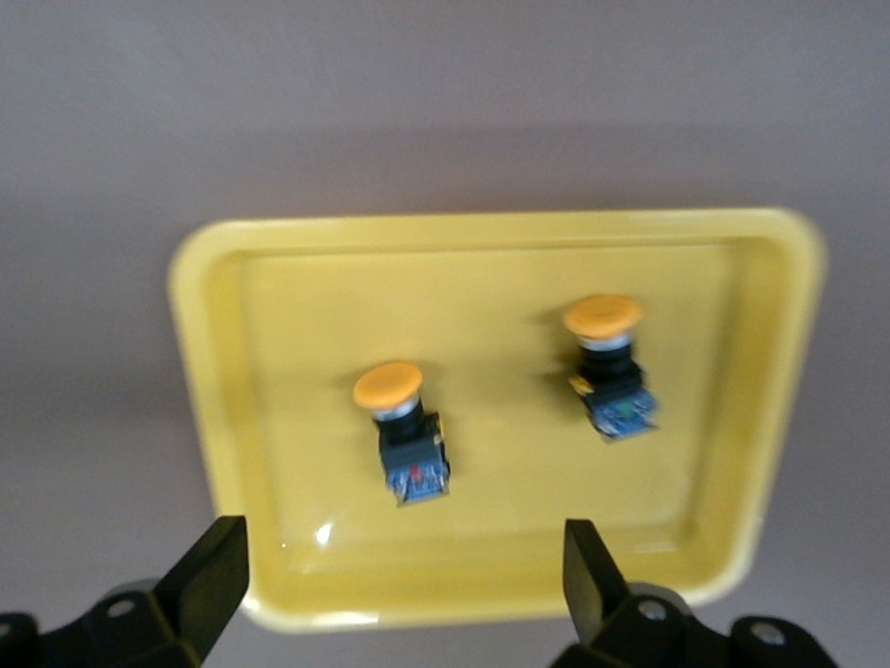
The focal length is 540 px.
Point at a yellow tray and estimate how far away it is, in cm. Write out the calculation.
Position in the image: (209, 348)
Opposite edges: (199, 428), (790, 411)
Size in pixels = sqrt((790 - 199)**2 + (428 - 411)**2) = 591 px
Actual size ~ 34.2 cm
Distance = focal length * actual size / size in pixels = 540 * 34.2 / 591 = 31.2 cm
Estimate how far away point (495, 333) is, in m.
0.321
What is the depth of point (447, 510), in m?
0.362
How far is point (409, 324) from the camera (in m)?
0.316
